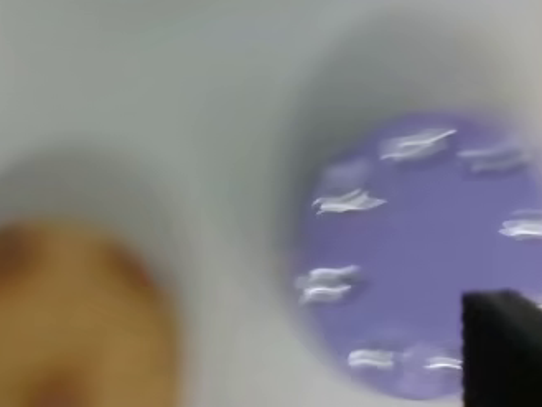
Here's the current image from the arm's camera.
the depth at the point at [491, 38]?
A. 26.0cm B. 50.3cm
A
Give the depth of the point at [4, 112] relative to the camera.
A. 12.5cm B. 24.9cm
B
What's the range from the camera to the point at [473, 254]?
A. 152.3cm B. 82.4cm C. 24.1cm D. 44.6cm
C
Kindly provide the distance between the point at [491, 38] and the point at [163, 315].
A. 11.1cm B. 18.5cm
A
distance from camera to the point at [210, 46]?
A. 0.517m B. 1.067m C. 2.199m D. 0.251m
D
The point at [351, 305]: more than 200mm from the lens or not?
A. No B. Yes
B
